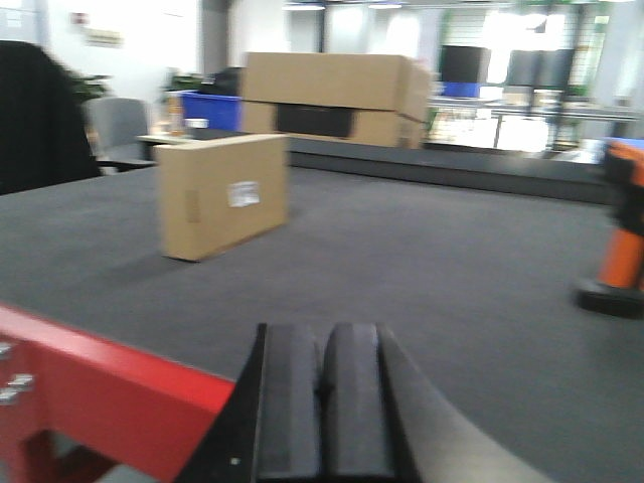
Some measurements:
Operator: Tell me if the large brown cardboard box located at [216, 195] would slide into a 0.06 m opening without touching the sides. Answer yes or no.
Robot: No.
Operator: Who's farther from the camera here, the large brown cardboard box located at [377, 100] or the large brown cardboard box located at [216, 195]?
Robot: large brown cardboard box located at [377, 100]
